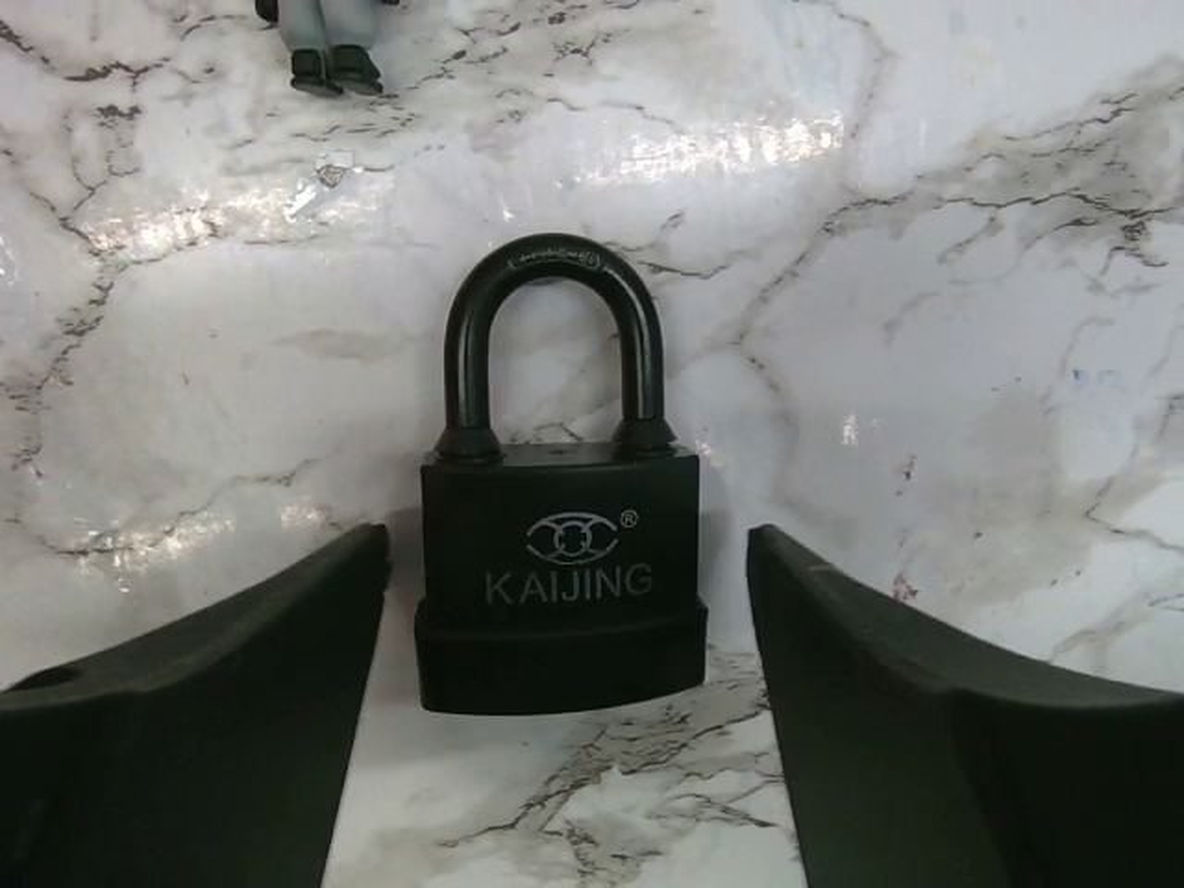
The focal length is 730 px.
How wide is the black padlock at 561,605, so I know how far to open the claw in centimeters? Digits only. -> 5.1
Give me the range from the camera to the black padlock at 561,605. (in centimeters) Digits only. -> 13.4
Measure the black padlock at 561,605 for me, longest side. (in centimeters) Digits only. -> 8.8
